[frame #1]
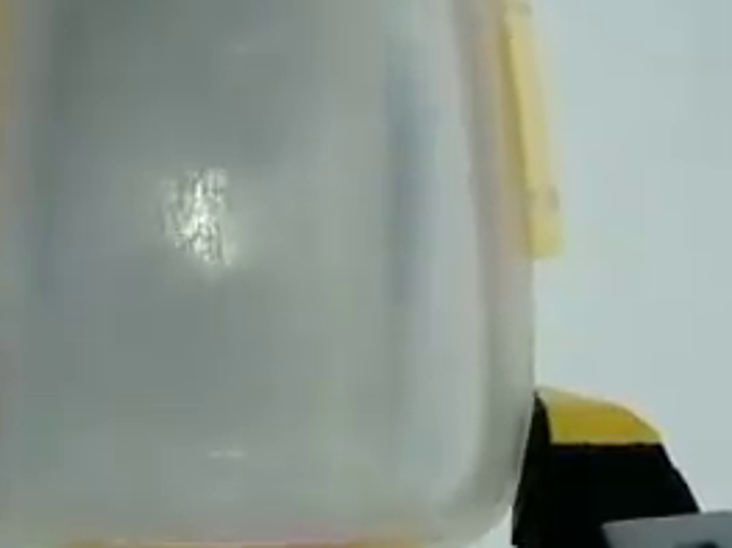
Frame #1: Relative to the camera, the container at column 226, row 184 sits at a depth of 0.116 meters.
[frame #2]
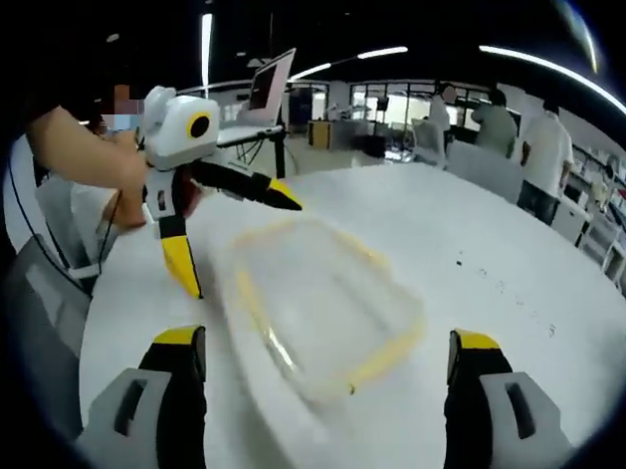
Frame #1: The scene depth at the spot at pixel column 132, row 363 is 0.109 meters.
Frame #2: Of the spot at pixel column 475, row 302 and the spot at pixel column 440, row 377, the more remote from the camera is the spot at pixel column 475, row 302.
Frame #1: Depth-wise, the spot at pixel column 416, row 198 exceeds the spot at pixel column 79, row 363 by 0.021 meters.
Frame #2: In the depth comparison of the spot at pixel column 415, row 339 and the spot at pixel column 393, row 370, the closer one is the spot at pixel column 393, row 370.
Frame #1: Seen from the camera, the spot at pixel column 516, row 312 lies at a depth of 0.130 meters.
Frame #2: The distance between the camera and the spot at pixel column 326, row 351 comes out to 0.178 meters.
